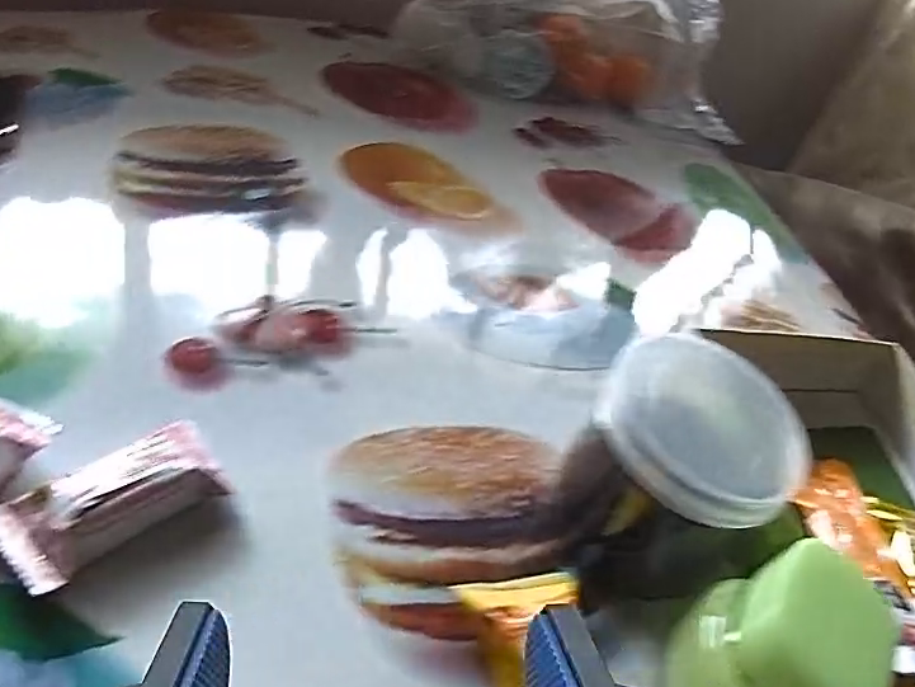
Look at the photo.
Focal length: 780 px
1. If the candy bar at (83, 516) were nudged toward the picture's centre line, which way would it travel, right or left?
Right
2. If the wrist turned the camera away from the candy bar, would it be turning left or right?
Right
